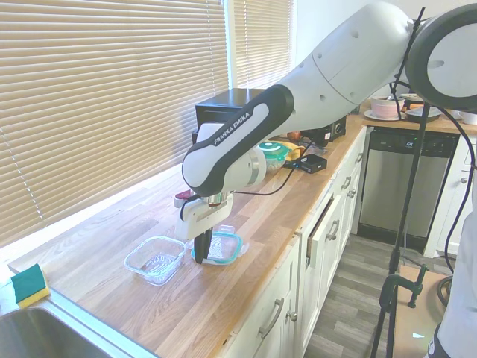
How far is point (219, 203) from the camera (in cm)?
69.5
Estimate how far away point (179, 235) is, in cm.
63.5
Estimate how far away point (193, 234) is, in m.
0.648
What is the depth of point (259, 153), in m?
0.600
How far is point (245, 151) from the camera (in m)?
0.475
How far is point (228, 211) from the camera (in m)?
0.784
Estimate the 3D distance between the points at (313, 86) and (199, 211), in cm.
35.9
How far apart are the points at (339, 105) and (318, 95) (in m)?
0.035
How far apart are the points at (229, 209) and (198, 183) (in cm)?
28.2
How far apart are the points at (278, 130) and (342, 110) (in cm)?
9.8
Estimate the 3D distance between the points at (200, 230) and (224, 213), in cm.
10.8
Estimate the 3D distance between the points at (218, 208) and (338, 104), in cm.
40.4
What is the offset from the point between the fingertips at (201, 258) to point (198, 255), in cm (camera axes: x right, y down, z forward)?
-0.6, -1.0, -0.9
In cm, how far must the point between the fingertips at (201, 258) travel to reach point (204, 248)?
3.8
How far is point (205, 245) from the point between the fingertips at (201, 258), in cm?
4.5
